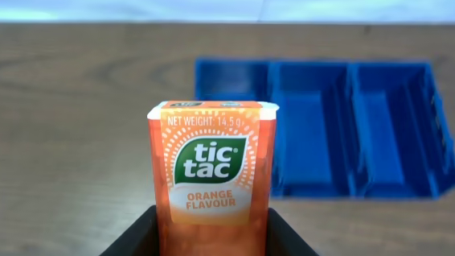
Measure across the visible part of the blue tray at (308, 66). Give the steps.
Physical span ~ 17.0 cm
Edge pixels: (327, 196), (329, 62)
Span in pixels = sqrt((329 - 327)**2 + (196 - 62)**2) = 134 px
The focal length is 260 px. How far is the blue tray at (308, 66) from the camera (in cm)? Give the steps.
Depth = focal length * physical span / span in pixels = 260 * 17.0 / 134 = 33.0 cm
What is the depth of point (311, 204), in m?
0.354
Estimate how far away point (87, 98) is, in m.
0.396
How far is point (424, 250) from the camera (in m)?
0.339
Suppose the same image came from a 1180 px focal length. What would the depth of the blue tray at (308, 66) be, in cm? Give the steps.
Depth = focal length * physical span / span in pixels = 1180 * 17.0 / 134 = 149.7 cm
